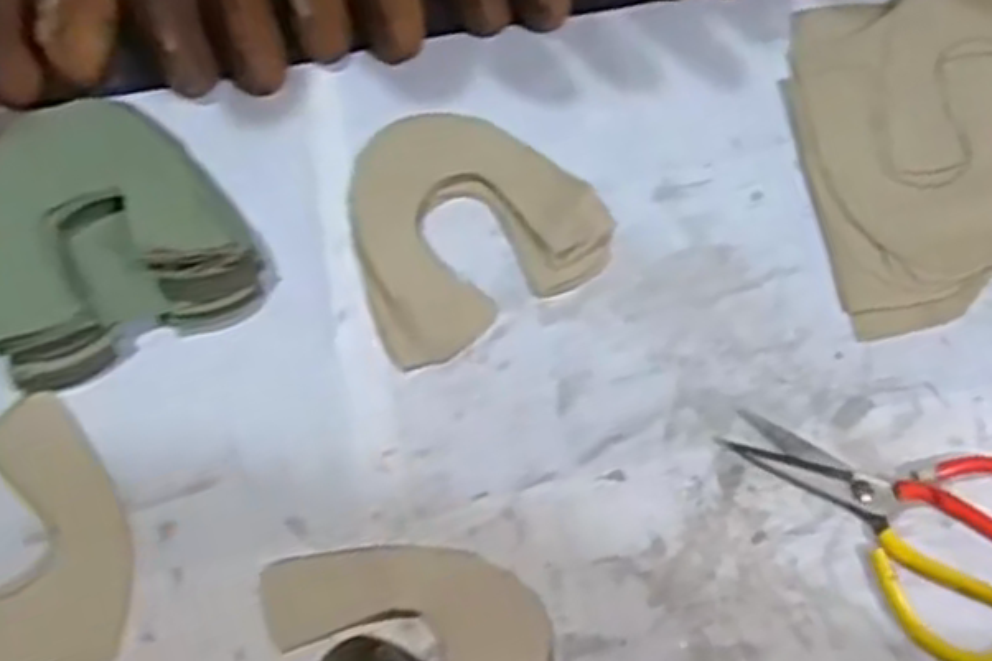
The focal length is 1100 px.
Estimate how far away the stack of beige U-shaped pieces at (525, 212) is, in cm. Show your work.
Edge pixels: (350, 232), (613, 232)
Physical span ≈ 18.0 cm
Span in pixels = 613 - 350 = 263 px
Distance from the camera = focal length · physical span / span in pixels = 1100 · 18.0 / 263 = 75.3 cm
